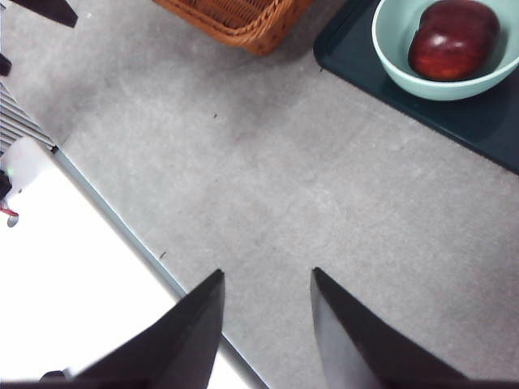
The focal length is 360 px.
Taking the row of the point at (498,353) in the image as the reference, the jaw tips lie above it.
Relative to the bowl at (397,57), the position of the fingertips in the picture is lower.
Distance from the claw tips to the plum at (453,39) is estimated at 0.254 m.
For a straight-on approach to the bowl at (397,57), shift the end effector 0.116 m right and 0.067 m up.
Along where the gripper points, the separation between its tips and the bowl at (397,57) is 0.243 m.
